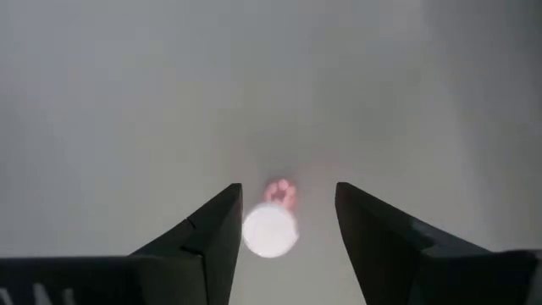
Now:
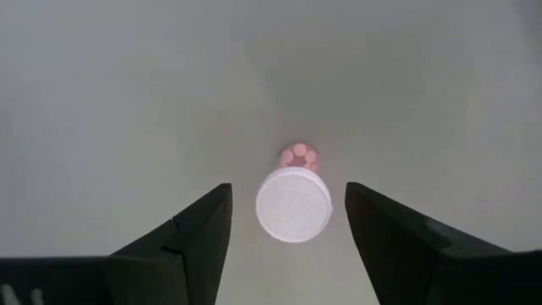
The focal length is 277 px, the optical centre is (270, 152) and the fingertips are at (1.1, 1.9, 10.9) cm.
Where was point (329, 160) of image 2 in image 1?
[305, 193]
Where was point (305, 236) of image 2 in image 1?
[278, 253]
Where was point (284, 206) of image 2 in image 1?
[264, 230]
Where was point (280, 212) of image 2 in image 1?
[261, 233]
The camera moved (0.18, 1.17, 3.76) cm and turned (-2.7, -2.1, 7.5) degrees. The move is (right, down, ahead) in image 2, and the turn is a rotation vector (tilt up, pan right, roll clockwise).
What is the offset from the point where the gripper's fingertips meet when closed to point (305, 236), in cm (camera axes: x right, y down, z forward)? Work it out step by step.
In image 1: (278, 253)
Lens distortion: small
Without the rotation = (278, 253) rotated by (2.7, 2.1, -7.5) degrees = (300, 236)
Parallax in x = 300 - 305 = -5 px, too small to triangulate
Depth ≈ 9.4 cm
Right of the camera = (x - centre x) * depth / focal length = (305 - 270) * 9.4 / 277 = 1.2 cm
Down from the camera = (y - centre y) * depth / focal length = (236 - 152) * 9.4 / 277 = 2.9 cm
Offset = (right, down, depth) - fingertips = (1.2, 2.9, 9.4) - (1.1, 1.9, 10.9) = (0.1, 1.0, -1.5) cm
Between the fingers? yes
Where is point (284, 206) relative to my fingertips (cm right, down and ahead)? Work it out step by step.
In image 1: (264, 230)
Lens distortion: small, but there's too little parallax to triangulate reliably
Depth ≈ 9.3 cm
Right of the camera = (x - centre x) * depth / focal length = (284 - 270) * 9.3 / 277 = 0.5 cm
Down from the camera = (y - centre y) * depth / focal length = (206 - 152) * 9.3 / 277 = 1.8 cm
Offset = (right, down, depth) - fingertips = (0.5, 1.8, 9.3) - (1.1, 1.9, 10.9) = (-0.6, -0.1, -1.6) cm
Between the fingers? yes
